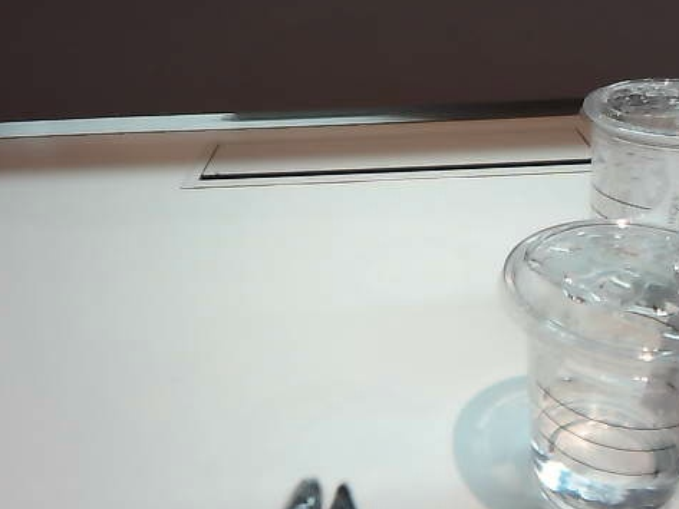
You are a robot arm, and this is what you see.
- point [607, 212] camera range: 14.9 inches
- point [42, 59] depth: 28.7 inches
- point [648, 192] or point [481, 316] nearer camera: point [648, 192]
